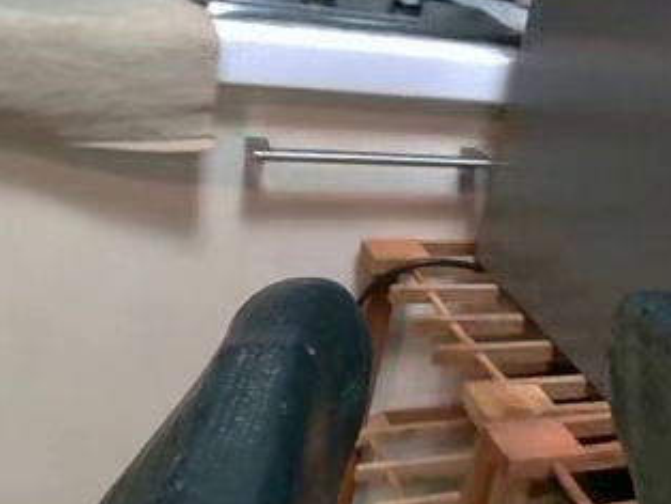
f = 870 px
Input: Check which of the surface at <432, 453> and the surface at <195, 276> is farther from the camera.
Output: Checking the surface at <432, 453> against the surface at <195, 276>, the farther from the camera turns out to be the surface at <432, 453>.
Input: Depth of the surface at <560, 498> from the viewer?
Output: Seen from the camera, the surface at <560, 498> lies at a depth of 491 millimetres.
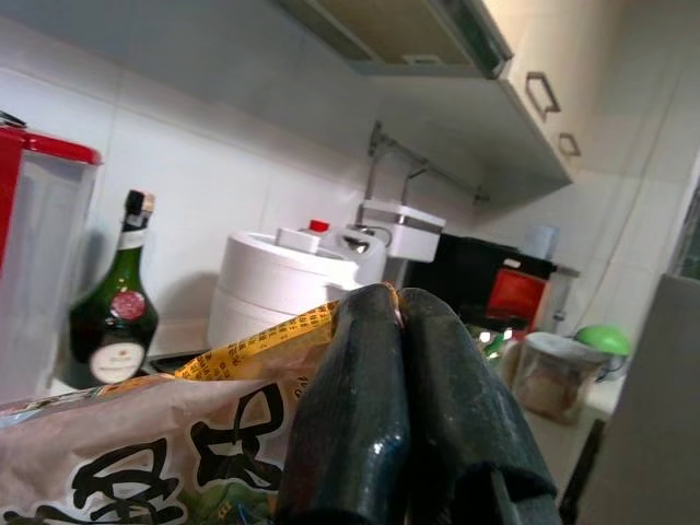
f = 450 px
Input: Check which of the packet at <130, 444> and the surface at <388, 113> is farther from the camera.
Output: Checking the packet at <130, 444> against the surface at <388, 113>, the farther from the camera turns out to be the surface at <388, 113>.
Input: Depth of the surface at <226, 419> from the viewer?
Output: Seen from the camera, the surface at <226, 419> lies at a depth of 104 millimetres.
